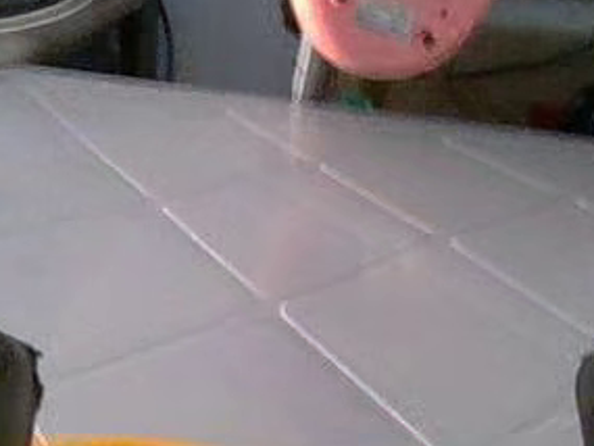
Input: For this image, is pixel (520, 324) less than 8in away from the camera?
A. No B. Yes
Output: A
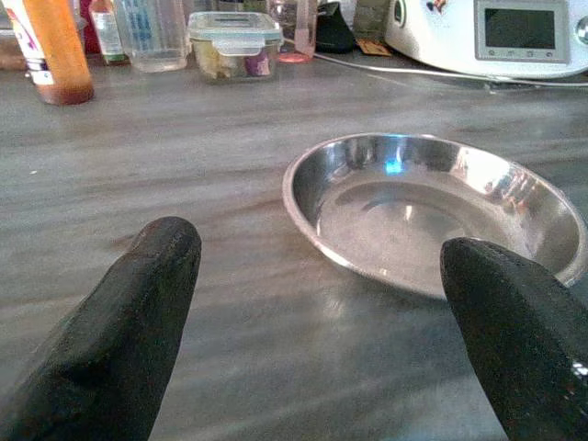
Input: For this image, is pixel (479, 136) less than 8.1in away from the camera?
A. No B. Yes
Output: A
